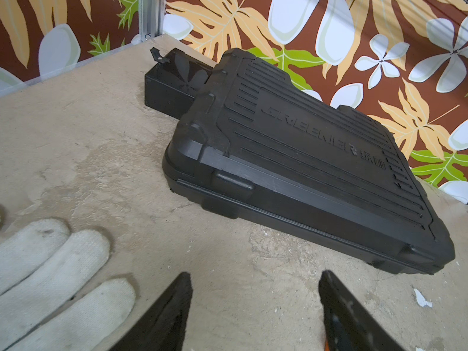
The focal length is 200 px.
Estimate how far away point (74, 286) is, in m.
0.14
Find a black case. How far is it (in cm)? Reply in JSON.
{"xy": [279, 161], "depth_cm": 20.9}
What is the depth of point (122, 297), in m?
0.15
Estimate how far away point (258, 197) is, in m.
0.20
